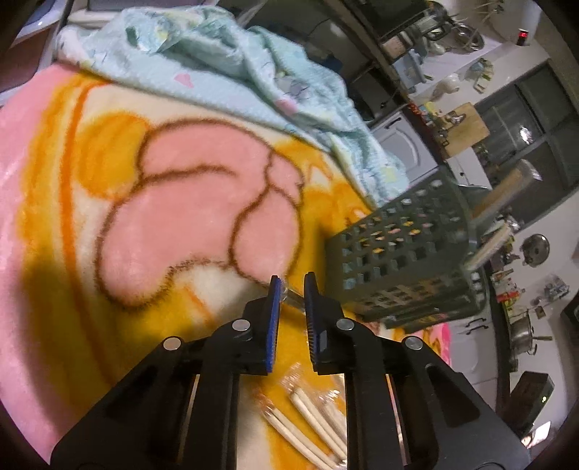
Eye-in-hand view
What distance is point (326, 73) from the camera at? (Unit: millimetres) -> 305 millimetres
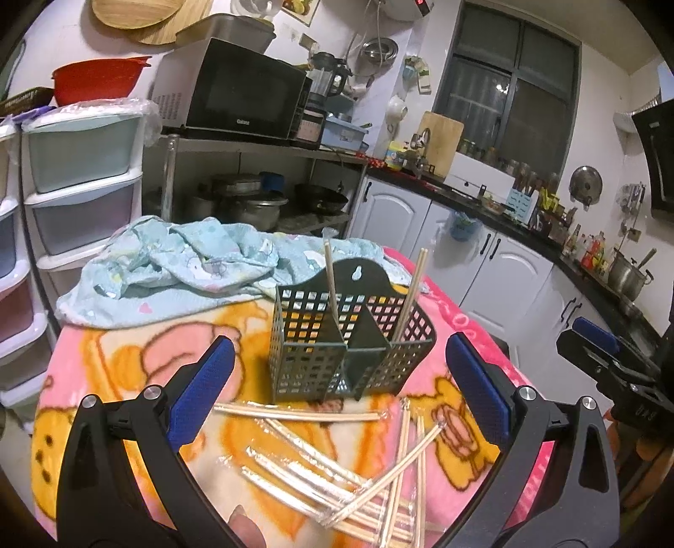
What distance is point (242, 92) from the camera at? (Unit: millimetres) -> 569 millimetres
